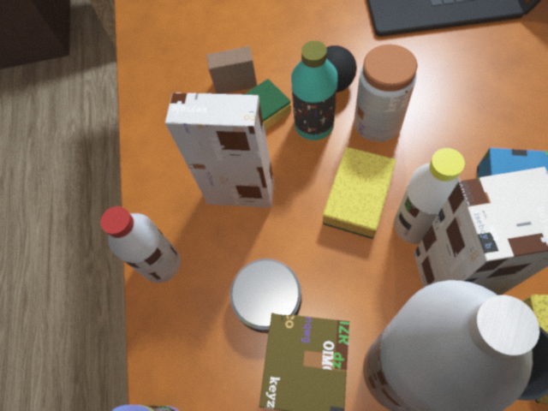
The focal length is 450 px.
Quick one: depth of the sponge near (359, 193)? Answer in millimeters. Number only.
573
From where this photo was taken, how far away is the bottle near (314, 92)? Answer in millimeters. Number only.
554
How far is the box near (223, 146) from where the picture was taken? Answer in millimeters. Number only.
475
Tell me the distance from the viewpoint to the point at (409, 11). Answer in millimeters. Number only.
720
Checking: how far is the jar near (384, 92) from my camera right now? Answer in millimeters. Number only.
541
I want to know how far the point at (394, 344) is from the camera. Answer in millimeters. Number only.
311
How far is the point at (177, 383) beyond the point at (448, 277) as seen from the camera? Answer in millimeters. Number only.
73
